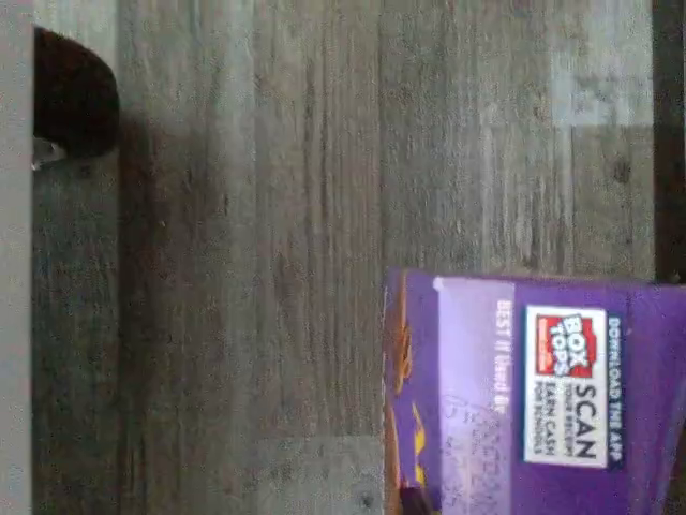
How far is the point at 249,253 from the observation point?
0.529 metres

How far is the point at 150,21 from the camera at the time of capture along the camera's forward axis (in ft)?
1.755

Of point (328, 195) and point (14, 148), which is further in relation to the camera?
point (328, 195)

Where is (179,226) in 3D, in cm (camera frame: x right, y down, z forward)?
(-14.1, -3.5, 53.0)

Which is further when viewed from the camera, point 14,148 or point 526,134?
point 526,134

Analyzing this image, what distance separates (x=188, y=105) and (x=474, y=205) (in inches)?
9.80

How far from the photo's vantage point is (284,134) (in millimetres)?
532

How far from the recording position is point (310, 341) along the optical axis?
527mm

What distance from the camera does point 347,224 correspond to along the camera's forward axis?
1.739 feet

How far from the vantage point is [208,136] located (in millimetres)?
532

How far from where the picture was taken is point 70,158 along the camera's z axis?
496mm

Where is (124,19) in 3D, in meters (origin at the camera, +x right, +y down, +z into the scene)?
(-0.187, -0.205, 0.535)

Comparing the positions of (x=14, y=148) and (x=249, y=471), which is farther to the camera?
(x=249, y=471)

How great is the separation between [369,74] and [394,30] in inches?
1.65

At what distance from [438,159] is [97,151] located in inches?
10.37

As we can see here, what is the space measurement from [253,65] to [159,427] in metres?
0.304

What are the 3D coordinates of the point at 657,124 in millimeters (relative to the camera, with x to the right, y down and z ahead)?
(250, -118, 533)

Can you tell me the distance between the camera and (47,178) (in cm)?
53.2

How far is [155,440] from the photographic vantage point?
52.4cm

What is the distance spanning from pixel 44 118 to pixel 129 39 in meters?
0.180

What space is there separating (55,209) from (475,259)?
346 millimetres
